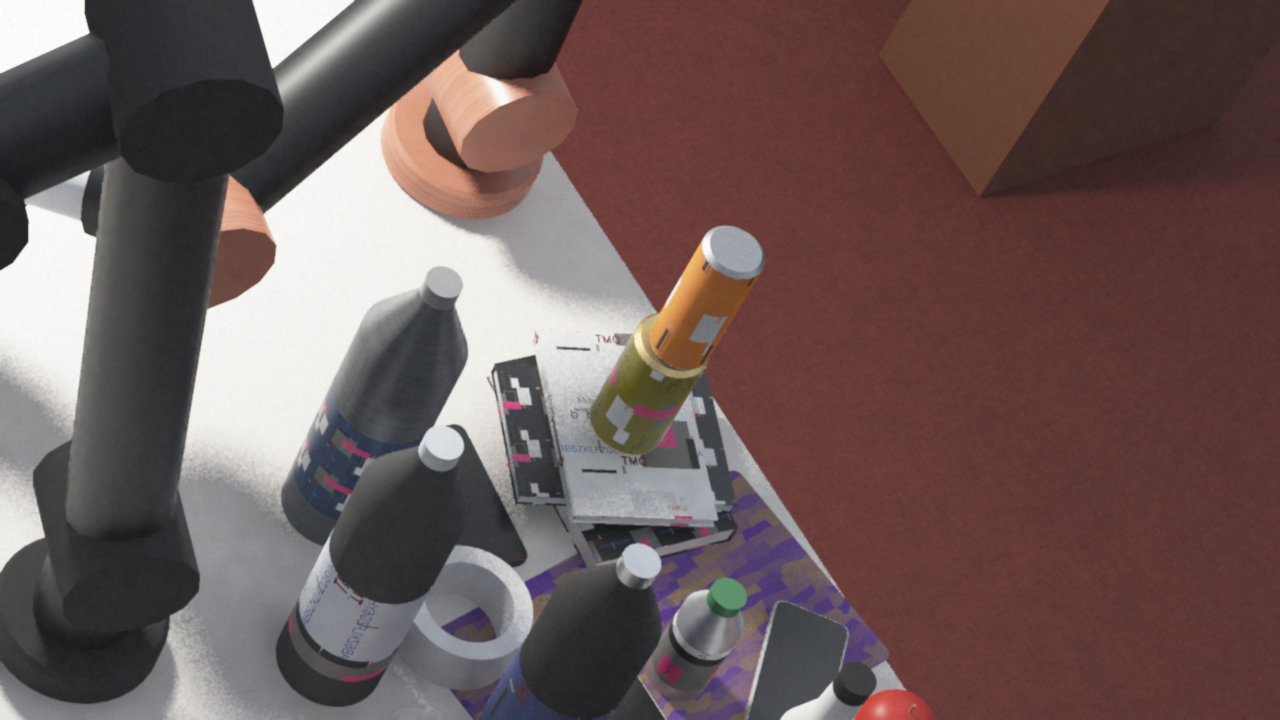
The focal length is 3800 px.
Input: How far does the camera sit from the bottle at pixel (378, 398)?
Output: ~2.95 meters
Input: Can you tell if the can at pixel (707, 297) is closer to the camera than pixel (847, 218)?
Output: yes
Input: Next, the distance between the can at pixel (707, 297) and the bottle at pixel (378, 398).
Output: ~0.28 meters
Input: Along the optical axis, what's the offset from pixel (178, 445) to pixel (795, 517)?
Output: ~1.52 meters
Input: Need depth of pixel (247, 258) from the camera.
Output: ~2.96 meters
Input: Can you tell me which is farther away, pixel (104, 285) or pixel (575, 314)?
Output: pixel (575, 314)
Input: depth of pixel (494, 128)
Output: ~3.27 meters
